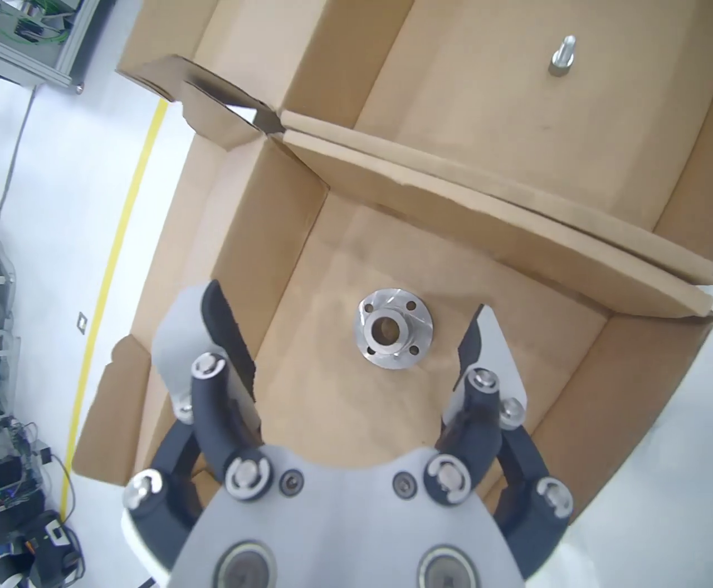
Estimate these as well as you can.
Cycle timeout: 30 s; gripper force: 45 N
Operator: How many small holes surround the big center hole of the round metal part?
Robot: There are four small holes around the center.
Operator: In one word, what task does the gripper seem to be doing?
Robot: Picking
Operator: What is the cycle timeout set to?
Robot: 30 seconds
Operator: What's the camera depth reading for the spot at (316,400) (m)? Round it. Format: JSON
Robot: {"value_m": 0.21}
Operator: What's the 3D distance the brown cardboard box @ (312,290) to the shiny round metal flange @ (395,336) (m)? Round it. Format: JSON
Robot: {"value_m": 0.08}
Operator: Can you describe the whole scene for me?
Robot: A two-fingered gripper is held open over a cardboard box with a round metal part inside. A second cardboard box next to it holds a bolt. Around them is a pale floor with a yellow line, and some equipment and cables are visible at the left edge.
